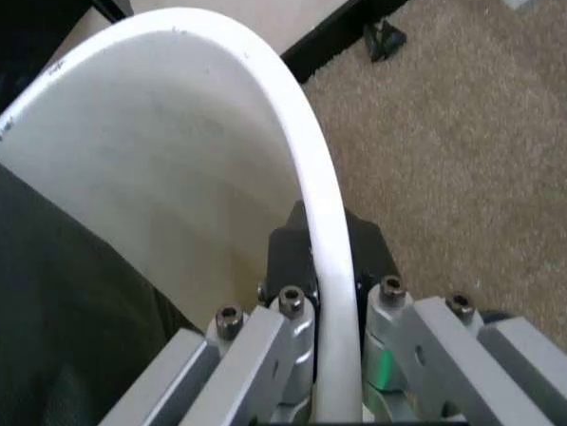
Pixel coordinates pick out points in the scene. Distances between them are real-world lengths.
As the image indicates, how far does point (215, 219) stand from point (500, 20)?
1.351 feet

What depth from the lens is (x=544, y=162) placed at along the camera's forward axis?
316 mm

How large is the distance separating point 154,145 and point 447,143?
32.1 cm

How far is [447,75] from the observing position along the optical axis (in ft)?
1.289

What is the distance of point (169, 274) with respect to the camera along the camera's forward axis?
0.260 meters

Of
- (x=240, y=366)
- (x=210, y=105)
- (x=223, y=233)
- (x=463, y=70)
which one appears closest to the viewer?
(x=240, y=366)

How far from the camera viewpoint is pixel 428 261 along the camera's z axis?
325 millimetres

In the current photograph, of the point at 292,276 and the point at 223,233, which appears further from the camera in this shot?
the point at 223,233

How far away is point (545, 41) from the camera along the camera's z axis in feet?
1.188

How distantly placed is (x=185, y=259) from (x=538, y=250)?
32.8 centimetres

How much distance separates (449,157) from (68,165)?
0.368 metres

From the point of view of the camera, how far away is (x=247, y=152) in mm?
184

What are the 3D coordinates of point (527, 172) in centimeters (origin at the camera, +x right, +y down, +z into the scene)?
(25.5, -3.1, 31.9)

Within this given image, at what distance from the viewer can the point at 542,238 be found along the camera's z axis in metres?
0.294

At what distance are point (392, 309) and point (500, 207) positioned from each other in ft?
0.993

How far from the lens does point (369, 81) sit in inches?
17.10

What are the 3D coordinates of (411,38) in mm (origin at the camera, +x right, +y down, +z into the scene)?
(181, -184, 434)

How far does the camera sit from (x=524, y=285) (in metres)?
0.288

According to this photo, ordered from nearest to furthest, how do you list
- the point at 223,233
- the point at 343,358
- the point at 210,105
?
the point at 343,358
the point at 210,105
the point at 223,233

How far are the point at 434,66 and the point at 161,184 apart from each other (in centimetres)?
36.4

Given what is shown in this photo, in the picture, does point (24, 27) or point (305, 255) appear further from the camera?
point (24, 27)

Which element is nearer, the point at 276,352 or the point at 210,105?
the point at 276,352

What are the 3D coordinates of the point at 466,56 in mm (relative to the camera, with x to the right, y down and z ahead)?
(235, -150, 393)
